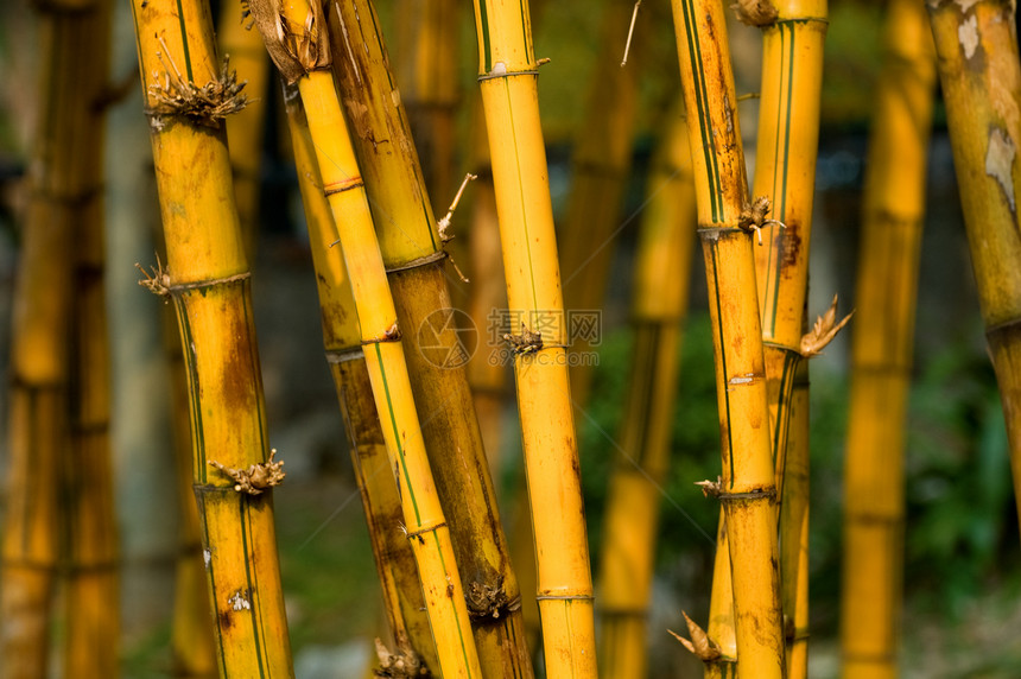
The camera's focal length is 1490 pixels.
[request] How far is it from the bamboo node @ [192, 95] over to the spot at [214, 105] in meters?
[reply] 0.02
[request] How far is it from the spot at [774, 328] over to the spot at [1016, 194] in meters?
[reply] 0.27
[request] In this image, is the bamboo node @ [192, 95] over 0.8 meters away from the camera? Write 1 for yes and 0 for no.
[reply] 1
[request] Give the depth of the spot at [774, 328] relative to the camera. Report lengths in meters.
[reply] 1.38
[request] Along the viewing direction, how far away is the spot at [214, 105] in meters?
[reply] 1.29
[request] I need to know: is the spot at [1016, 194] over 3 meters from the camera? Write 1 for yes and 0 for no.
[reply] 0
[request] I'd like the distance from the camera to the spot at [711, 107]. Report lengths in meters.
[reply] 1.27
